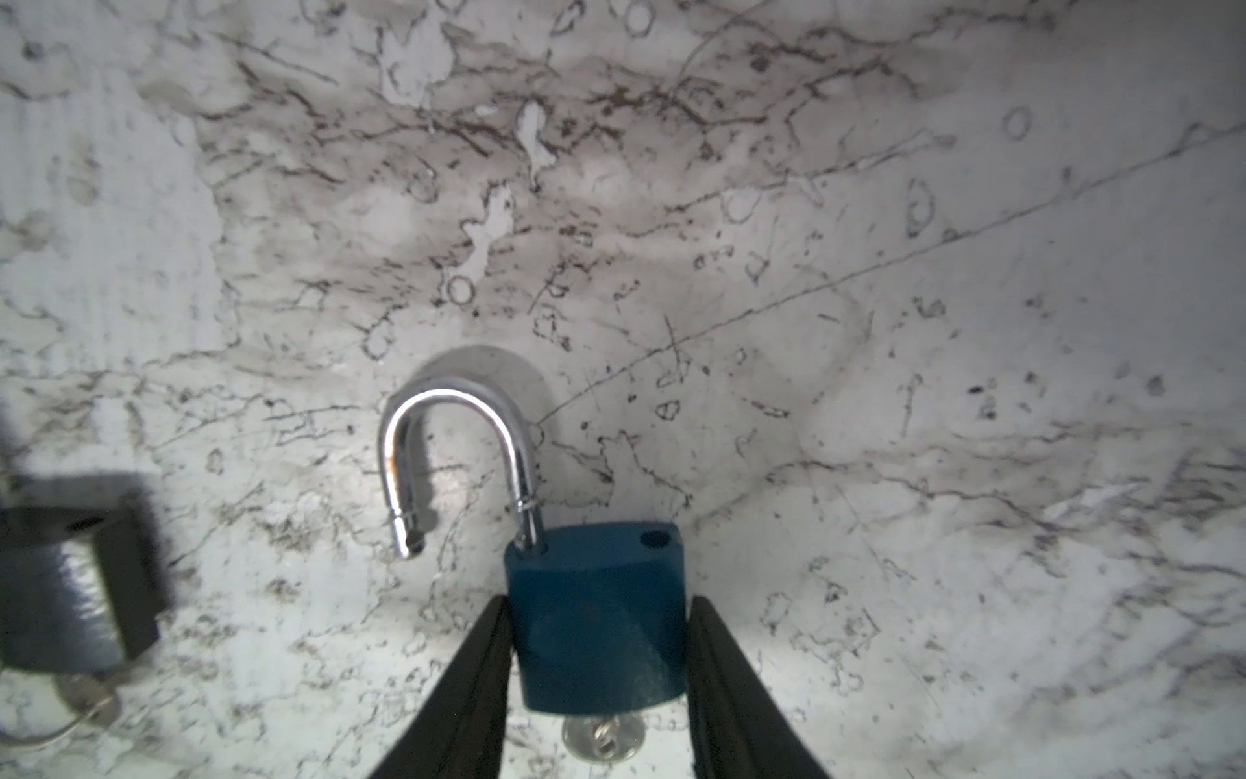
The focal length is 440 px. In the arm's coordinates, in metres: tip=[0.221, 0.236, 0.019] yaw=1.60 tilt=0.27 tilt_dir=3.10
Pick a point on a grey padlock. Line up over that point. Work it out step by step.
Grey padlock: at (106, 602)
Going straight down, the gripper lands at: (600, 622)
Offset right in the image: about -0.097 m
Offset up in the image: about 0.010 m
Image right, in the arm's axes = (cos(yaw), sin(yaw)) = (cos(1.60), sin(1.60)) = (-0.029, 1.000)
Image up, in the arm's axes = (-sin(yaw), cos(yaw)) = (-1.000, -0.029)
Move = offset right * image right + offset up * image up = -0.097 * (-0.029, 1.000) + 0.010 * (-1.000, -0.029) = (-0.007, -0.097) m
Goal = tip + move = (0.221, 0.236) + (-0.007, -0.097) = (0.214, 0.139) m
Distance to move = sqrt((-0.007)^2 + (-0.097)^2) = 0.097 m
Lined up already (within 0.02 m)? 0.097 >= 0.02, so no
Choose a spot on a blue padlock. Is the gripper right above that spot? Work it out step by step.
Blue padlock: at (594, 580)
Going straight down, the gripper lands at: (600, 622)
Offset right in the image: about -0.001 m
Offset up in the image: about 0.014 m
Image right, in the arm's axes = (cos(yaw), sin(yaw)) = (cos(1.60), sin(1.60)) = (-0.029, 1.000)
Image up, in the arm's axes = (-sin(yaw), cos(yaw)) = (-1.000, -0.029)
Move = offset right * image right + offset up * image up = -0.001 * (-0.029, 1.000) + 0.014 * (-1.000, -0.029) = (-0.014, -0.001) m
Goal = tip + move = (0.221, 0.236) + (-0.014, -0.001) = (0.207, 0.235) m
Distance to move = sqrt((-0.014)^2 + (-0.001)^2) = 0.014 m
Lined up (within 0.02 m)? 0.014 < 0.02, so yes
